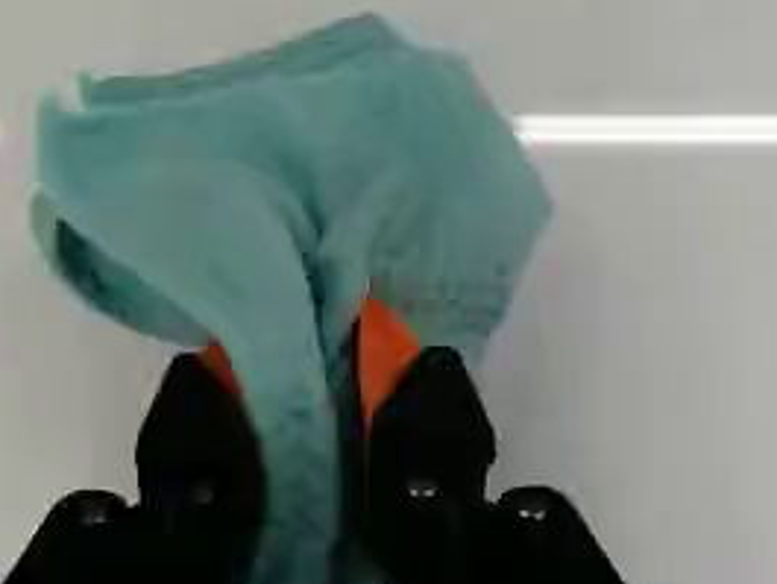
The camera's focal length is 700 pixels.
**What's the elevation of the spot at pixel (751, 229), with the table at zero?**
0.0 centimeters

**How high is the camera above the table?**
26.3 centimeters

